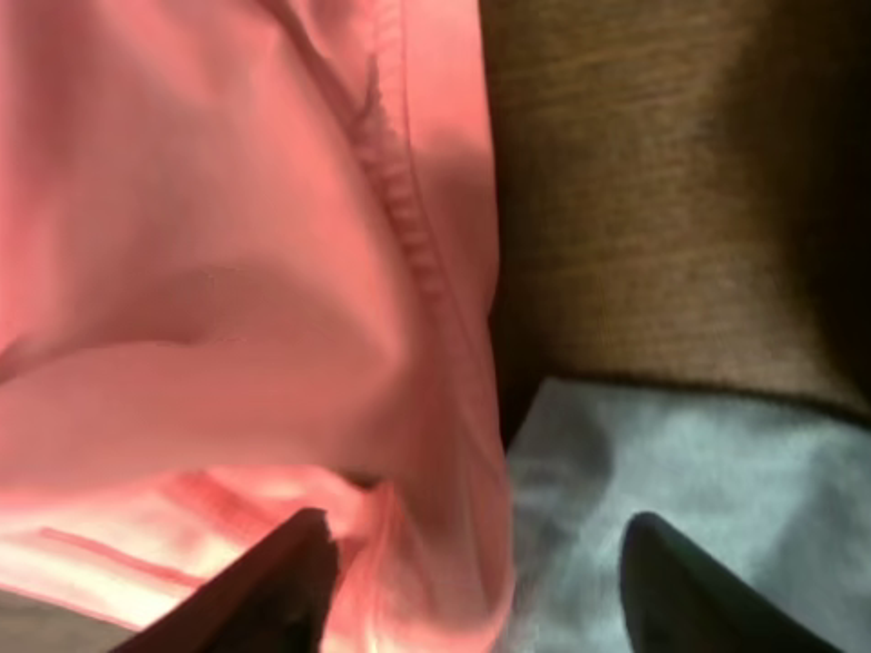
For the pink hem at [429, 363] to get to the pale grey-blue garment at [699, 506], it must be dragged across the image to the right.
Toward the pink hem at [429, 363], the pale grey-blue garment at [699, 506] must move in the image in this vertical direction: up.
